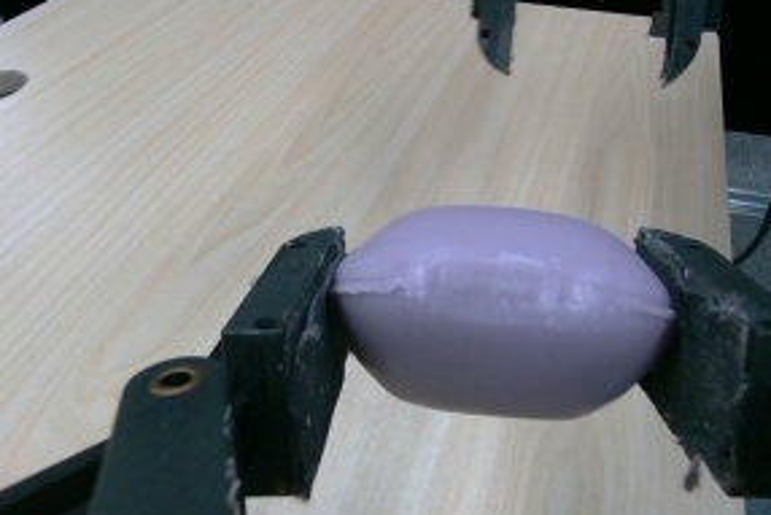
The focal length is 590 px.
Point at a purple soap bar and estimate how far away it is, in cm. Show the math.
Position in the image: (508, 308)
Endpoints: (342, 302), (670, 321)
Apparent span = √((670 - 342)² + (321 - 302)²) = 329 px
Actual span ≈ 4.7 cm
Distance from the camera = focal length · actual span / apparent span = 590 · 4.7 / 329 = 8.4 cm
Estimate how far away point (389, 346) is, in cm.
8.2
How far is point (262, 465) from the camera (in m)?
0.073
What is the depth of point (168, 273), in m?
0.294
